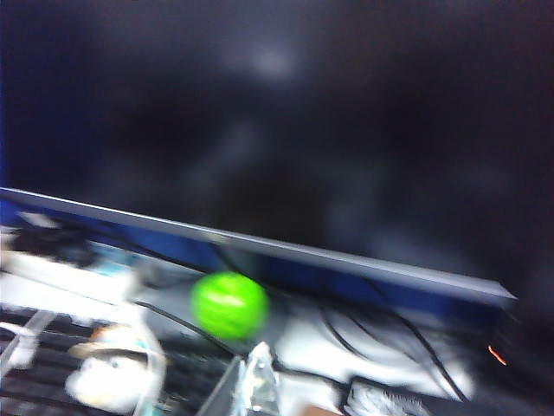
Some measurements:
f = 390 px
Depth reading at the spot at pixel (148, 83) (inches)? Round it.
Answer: 17
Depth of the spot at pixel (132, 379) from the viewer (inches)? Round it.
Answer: 13
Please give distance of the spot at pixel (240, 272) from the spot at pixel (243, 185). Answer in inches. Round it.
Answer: 7
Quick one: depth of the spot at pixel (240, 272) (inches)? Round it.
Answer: 22
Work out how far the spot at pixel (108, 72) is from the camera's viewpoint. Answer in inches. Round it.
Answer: 17
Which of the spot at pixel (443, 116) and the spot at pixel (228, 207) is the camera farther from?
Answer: spot at pixel (228, 207)
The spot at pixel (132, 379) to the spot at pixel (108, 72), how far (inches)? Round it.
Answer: 12
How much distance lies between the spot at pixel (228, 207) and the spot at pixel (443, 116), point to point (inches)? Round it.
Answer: 9
